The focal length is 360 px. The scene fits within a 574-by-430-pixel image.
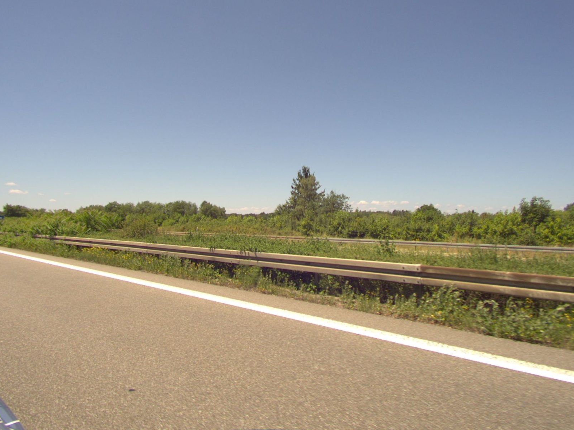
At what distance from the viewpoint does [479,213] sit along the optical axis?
3075cm

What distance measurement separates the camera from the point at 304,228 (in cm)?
4019

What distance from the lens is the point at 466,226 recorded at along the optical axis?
30.5m

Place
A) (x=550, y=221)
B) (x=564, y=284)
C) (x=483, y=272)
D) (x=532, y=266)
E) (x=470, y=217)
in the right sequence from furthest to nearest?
(x=470, y=217)
(x=550, y=221)
(x=532, y=266)
(x=483, y=272)
(x=564, y=284)

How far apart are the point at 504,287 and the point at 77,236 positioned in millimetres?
14233

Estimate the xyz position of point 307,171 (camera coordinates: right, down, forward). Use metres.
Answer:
(4.40, -9.20, 78.02)

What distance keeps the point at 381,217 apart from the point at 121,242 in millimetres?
29009

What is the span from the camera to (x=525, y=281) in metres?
4.83

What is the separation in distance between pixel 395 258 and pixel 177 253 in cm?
568

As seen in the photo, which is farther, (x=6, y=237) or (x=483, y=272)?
(x=6, y=237)

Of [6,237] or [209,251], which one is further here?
[6,237]

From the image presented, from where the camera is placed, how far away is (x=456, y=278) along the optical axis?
17.4ft

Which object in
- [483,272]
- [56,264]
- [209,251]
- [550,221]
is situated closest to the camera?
[483,272]

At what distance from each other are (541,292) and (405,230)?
28946 millimetres

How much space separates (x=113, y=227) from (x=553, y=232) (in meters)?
29.1

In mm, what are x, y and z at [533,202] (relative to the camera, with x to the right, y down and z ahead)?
(18727, -957, 28400)

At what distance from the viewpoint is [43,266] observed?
10705 mm

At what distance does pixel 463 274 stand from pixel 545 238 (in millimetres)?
27007

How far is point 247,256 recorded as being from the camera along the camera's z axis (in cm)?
779

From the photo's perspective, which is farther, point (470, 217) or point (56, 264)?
point (470, 217)

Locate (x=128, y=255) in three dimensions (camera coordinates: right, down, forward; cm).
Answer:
(-490, 122, 1082)

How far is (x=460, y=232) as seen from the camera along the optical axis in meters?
30.5

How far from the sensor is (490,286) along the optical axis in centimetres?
502
